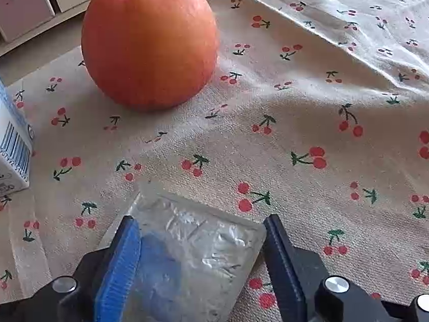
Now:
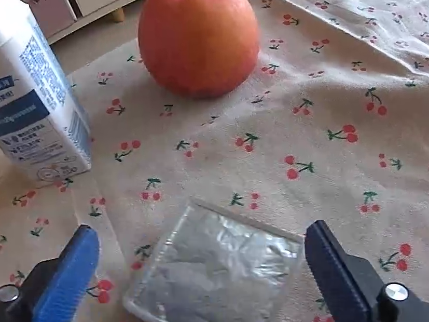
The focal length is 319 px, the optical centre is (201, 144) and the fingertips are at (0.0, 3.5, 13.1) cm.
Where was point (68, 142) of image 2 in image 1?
[0, 159]
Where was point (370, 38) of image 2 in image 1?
[348, 45]
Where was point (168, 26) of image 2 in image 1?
[111, 28]
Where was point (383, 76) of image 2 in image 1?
[361, 89]
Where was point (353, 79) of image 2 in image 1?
[325, 93]
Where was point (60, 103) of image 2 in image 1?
out of view
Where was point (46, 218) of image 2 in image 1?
out of view
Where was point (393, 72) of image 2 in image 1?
[373, 85]
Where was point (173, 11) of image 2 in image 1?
[117, 11]
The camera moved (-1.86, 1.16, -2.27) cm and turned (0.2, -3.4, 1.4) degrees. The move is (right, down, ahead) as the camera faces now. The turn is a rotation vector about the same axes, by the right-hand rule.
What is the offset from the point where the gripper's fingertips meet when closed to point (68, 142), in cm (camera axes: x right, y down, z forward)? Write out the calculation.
Same point in image 1: (0, 159)
Lens distortion: too large to triangulate
Depth ≈ 16.6 cm
Right of the camera ≈ -7.4 cm
Down from the camera ≈ -0.1 cm
Offset = (right, down, depth) - fingertips = (-7.4, -0.1, 16.6) - (0.0, 3.5, 13.1) = (-7.4, -3.6, 3.5) cm
If I closed now, would that point be between the fingertips? no
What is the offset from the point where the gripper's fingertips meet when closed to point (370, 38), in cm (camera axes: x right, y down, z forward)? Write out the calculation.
Same point in image 1: (348, 45)
Lens distortion: too large to triangulate
Depth ≈ 19.6 cm
Right of the camera ≈ 12.1 cm
Down from the camera ≈ -7.5 cm
Offset = (right, down, depth) - fingertips = (12.1, -7.5, 19.6) - (0.0, 3.5, 13.1) = (12.1, -11.0, 6.5) cm
If I closed now, would that point be between the fingertips? no
